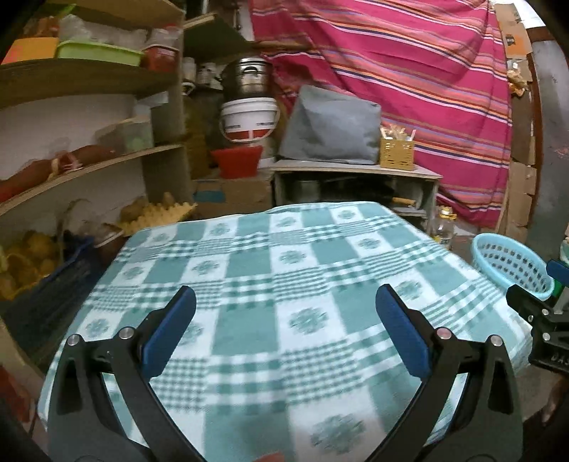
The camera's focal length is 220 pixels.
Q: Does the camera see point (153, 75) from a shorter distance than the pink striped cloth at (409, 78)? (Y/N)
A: Y
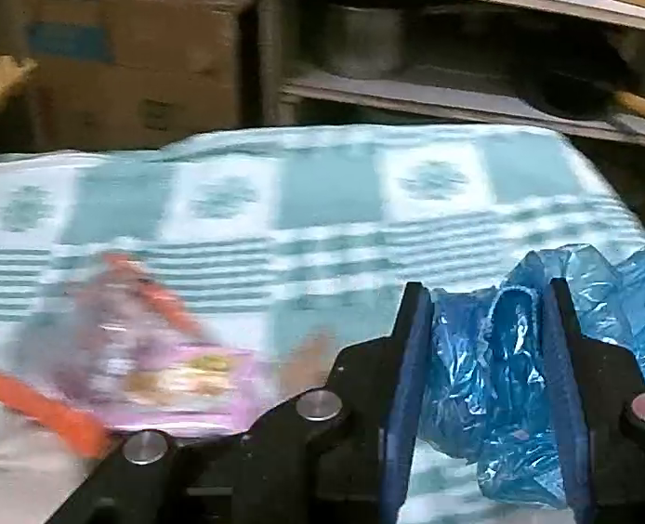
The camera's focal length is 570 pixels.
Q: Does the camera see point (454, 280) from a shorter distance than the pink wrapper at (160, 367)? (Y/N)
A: N
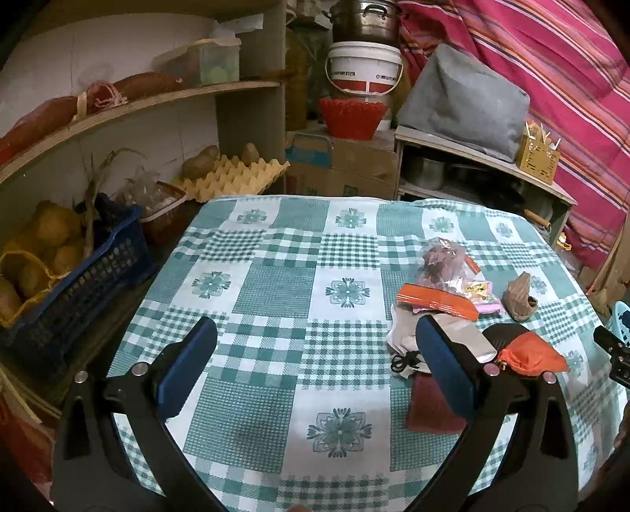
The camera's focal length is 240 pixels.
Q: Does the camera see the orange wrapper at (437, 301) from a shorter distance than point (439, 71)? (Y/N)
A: Y
